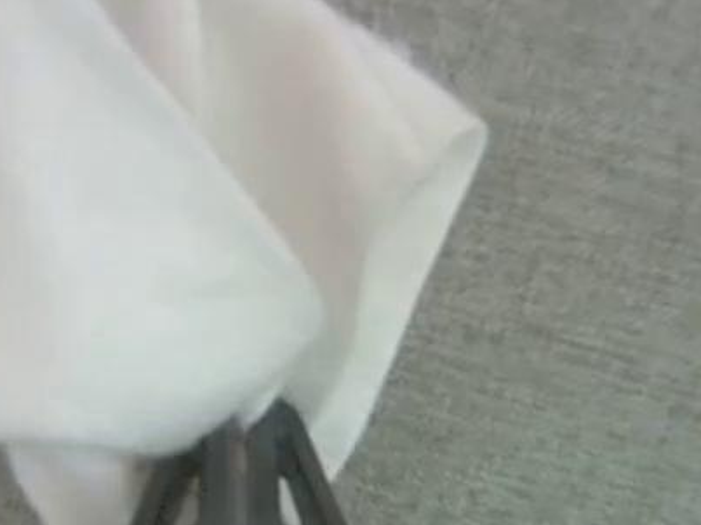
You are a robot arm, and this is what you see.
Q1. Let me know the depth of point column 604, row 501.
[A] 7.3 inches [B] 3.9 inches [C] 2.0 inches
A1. B

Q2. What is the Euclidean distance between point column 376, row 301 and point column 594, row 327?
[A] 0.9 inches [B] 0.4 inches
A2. A

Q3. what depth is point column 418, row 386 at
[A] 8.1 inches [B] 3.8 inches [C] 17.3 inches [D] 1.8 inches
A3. B

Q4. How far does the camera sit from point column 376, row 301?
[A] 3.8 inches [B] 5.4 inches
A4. A

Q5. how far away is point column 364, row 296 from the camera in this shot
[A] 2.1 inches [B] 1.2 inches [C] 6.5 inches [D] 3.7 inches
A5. D

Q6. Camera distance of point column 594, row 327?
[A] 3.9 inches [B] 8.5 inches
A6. A

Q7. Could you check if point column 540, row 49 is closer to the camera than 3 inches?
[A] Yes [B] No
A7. B

